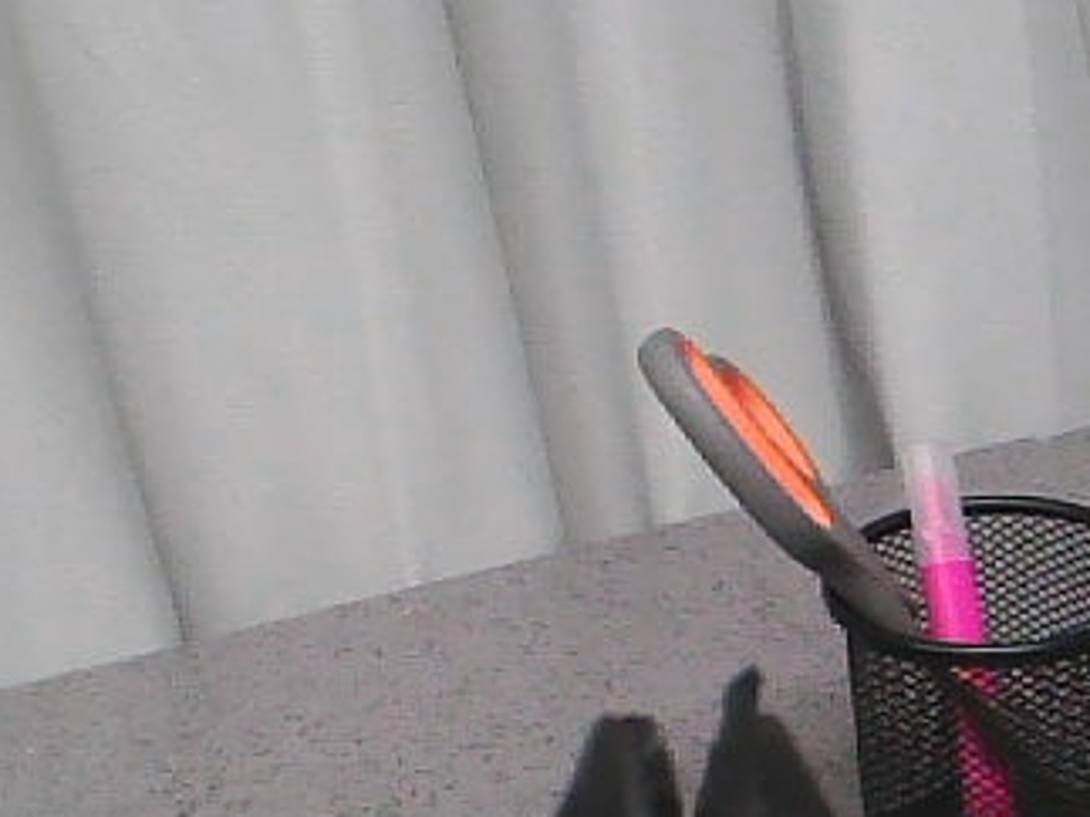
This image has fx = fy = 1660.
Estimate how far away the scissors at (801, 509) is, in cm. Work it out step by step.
Real span: about 9.9 cm
Opposite edges: (659, 331), (903, 637)
Apparent span = sqrt((903 - 659)^2 + (637 - 331)^2) = 391 px
Distance = focal length * real span / apparent span = 1660 * 9.9 / 391 = 42.0 cm
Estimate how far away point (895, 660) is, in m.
0.421
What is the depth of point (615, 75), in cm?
64.9
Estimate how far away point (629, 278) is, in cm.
68.4
